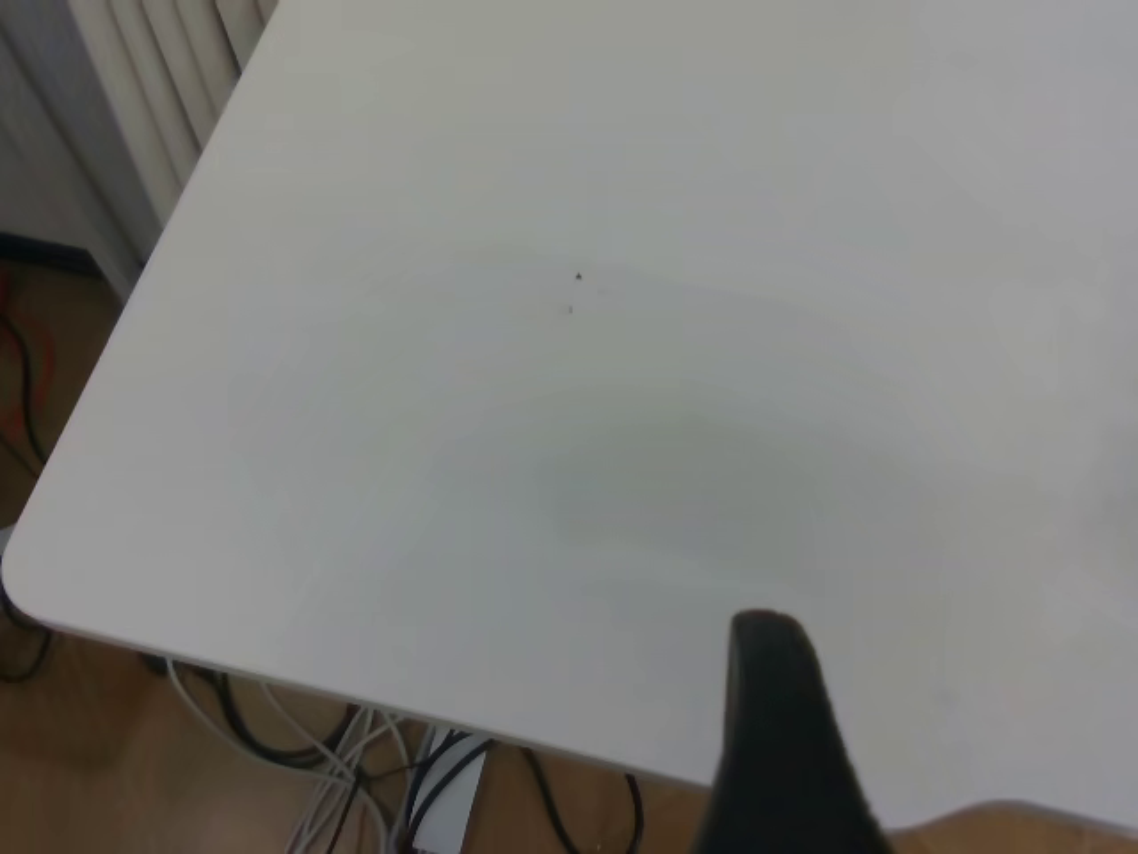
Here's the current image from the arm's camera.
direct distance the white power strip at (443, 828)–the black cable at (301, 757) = 22.1cm
